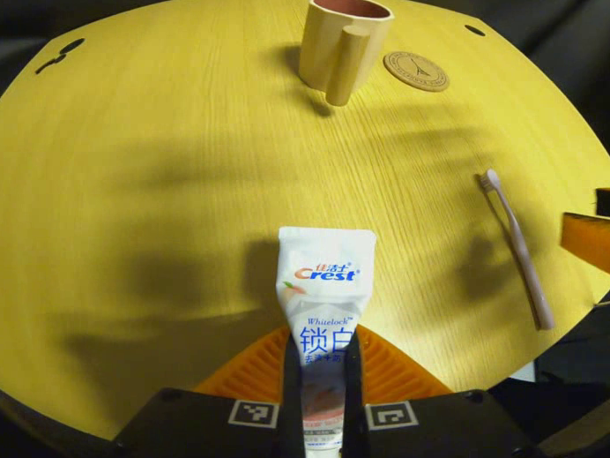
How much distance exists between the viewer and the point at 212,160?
183 millimetres

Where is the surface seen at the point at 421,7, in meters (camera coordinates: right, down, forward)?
(0.216, -0.476, 0.342)

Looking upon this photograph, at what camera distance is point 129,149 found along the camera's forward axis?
0.178 metres

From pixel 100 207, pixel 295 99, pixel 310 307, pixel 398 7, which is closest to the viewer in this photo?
pixel 310 307

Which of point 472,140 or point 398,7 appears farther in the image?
point 398,7

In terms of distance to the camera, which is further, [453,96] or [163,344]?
[453,96]

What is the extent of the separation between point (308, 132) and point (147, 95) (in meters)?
0.157

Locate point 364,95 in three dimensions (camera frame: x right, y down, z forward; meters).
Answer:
(0.051, -0.132, 0.218)

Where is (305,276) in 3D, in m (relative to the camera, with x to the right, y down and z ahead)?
(0.000, 0.025, 0.131)

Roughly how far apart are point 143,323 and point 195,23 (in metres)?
0.376

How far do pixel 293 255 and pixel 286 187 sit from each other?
6.6 centimetres

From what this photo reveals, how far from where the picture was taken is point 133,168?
6.86 inches

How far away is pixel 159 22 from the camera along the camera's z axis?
247mm

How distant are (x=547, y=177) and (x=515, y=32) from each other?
0.433 metres

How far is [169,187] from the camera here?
0.174 meters

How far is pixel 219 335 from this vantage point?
150mm

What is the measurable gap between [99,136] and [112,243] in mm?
108

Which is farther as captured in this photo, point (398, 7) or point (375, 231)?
point (398, 7)

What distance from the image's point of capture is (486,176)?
19.5 centimetres

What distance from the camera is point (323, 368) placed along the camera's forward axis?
0.119 m

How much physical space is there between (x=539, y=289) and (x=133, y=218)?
12.24 inches

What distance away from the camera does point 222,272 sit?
162 millimetres

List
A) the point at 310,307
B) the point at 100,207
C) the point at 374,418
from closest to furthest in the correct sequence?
the point at 374,418 → the point at 310,307 → the point at 100,207
